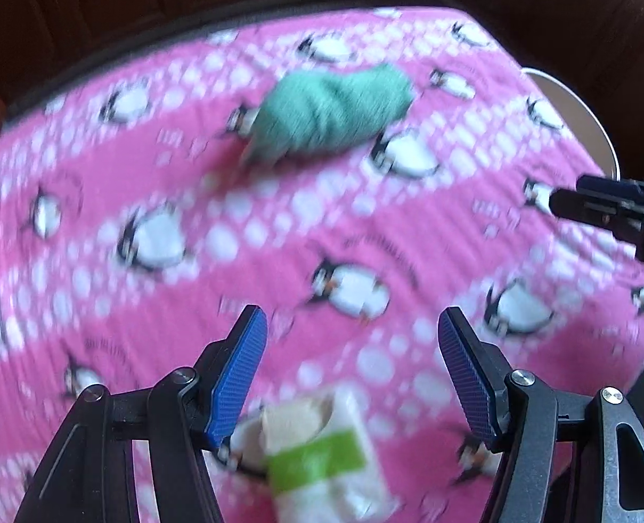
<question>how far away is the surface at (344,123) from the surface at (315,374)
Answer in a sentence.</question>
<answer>It's about 16.0 cm.</answer>
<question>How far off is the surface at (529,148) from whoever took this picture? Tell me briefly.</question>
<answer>Estimated at 25.4 cm.</answer>
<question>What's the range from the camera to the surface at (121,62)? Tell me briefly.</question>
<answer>87.2 cm, roughly.</answer>
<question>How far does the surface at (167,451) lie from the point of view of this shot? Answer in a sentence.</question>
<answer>The depth is 5.6 cm.</answer>
